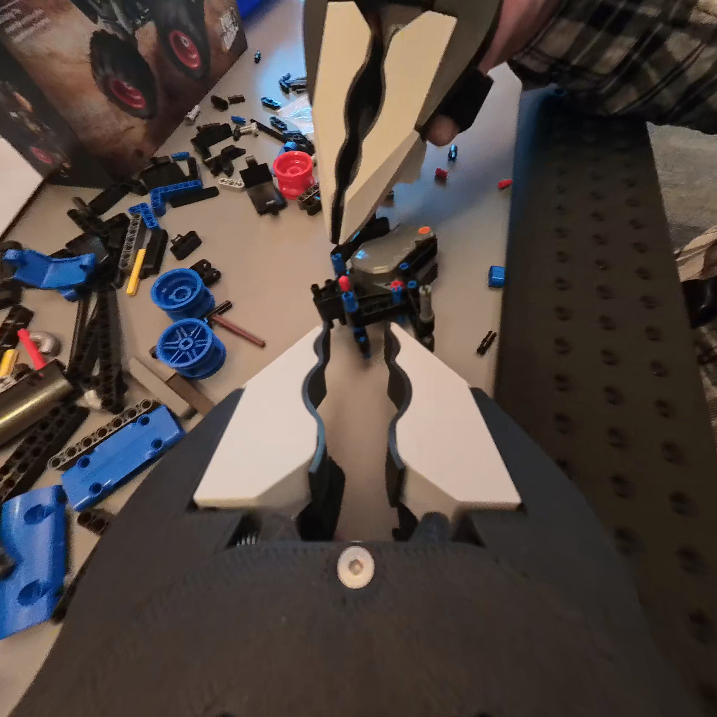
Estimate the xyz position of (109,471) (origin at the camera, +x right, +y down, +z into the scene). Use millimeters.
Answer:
(-125, 57, 151)

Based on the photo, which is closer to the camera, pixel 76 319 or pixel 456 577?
pixel 456 577

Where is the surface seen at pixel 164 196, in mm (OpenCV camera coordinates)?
(-156, -130, 242)

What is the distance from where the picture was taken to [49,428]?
161mm

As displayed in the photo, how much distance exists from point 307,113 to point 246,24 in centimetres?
22.6

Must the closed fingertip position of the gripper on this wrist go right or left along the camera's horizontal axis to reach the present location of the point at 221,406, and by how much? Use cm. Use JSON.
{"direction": "left", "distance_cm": 4.0}

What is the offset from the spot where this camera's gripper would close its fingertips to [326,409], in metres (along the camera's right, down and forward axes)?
(-0.018, 0.044, 0.019)

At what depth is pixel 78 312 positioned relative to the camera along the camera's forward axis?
0.644 feet

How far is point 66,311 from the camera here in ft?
0.663

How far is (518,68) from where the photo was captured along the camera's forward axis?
0.222m

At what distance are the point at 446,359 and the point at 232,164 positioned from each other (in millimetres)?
244

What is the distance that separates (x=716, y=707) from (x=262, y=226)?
0.322 metres

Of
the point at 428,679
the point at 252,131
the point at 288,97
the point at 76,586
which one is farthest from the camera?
the point at 288,97

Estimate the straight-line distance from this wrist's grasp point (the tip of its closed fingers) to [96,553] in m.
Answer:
0.119

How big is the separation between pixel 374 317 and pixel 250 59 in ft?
1.290

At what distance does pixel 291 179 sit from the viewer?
0.749ft

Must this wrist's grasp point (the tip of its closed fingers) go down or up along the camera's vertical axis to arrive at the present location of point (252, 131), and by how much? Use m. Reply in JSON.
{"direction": "up", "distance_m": 0.194}

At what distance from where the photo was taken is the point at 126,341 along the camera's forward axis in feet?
0.627

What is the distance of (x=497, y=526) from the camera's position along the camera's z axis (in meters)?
0.058

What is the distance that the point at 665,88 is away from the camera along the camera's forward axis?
207 mm

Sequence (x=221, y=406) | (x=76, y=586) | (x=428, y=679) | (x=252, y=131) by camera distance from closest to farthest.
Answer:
(x=428, y=679) < (x=221, y=406) < (x=76, y=586) < (x=252, y=131)

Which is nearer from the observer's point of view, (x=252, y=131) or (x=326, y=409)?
(x=326, y=409)

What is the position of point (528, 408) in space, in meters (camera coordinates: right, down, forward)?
(0.085, 0.025, 0.151)

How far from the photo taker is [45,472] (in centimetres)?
15.8

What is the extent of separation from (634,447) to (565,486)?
111 millimetres

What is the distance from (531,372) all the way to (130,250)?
0.273 m

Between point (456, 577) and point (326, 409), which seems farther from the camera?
point (326, 409)
